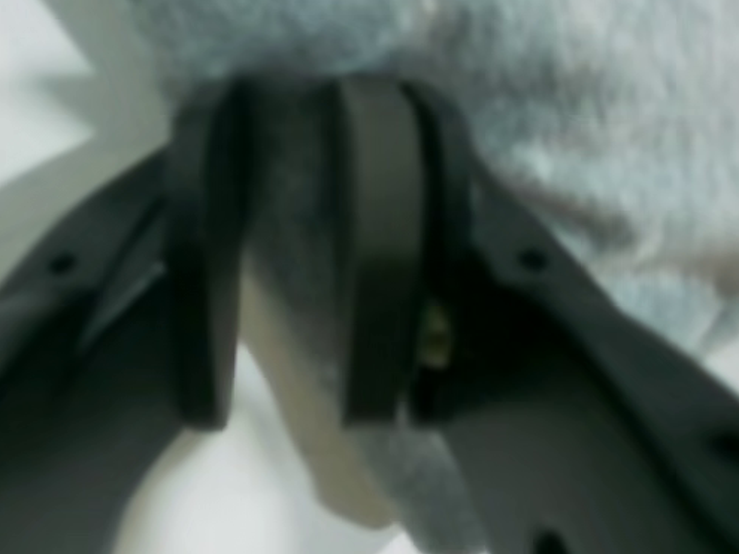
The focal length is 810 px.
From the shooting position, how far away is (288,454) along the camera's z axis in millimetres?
130

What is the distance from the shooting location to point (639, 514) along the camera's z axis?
67 mm

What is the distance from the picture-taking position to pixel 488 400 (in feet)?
0.295

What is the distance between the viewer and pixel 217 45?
0.330ft

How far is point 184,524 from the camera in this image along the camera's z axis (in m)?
0.125

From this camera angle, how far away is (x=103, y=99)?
0.352 feet

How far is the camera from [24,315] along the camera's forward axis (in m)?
0.074

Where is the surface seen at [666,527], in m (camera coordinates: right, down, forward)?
(0.022, 0.018, 0.063)

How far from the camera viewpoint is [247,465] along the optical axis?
12.7cm

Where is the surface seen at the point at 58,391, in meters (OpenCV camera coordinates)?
(-0.029, 0.011, 0.076)

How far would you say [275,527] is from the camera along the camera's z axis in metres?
0.131
